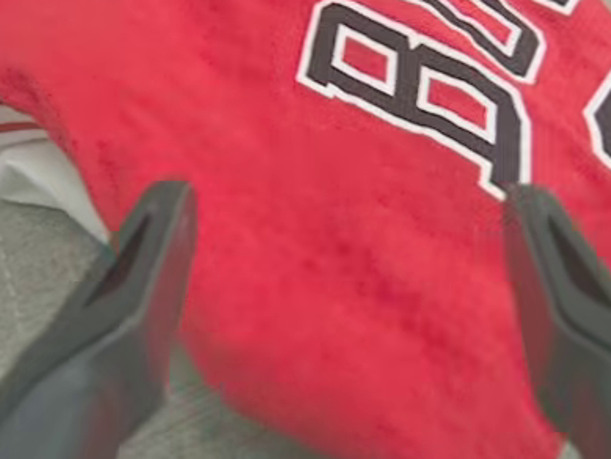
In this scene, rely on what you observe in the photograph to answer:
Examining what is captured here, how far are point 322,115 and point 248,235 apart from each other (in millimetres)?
35

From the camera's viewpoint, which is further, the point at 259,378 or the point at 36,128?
the point at 36,128

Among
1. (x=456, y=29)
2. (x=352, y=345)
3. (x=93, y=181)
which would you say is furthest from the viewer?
(x=456, y=29)

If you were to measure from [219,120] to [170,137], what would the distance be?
12 mm

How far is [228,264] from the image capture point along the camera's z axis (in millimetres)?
160

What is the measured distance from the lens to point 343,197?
0.550 feet

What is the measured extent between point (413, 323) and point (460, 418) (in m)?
0.02

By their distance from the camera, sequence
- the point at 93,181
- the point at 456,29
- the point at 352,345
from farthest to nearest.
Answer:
the point at 456,29
the point at 93,181
the point at 352,345

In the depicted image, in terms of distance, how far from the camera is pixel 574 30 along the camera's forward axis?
0.20 meters

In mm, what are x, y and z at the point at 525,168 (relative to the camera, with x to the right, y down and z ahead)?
(50, -14, 173)

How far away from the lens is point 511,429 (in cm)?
14.6

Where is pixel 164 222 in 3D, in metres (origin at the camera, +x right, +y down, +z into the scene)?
(-0.018, -0.001, 0.102)

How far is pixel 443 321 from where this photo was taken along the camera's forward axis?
15.2 cm

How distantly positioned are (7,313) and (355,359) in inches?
4.54

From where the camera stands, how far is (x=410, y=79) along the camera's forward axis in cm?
18.2

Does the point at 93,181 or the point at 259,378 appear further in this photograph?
the point at 93,181

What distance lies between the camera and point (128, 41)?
19.2 centimetres

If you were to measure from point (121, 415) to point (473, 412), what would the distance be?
77 mm

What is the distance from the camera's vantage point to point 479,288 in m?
0.16

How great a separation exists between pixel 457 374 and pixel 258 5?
106mm

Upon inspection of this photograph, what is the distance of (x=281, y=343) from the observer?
151mm

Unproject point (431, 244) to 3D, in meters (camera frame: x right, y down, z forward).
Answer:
(0.026, 0.003, 0.161)
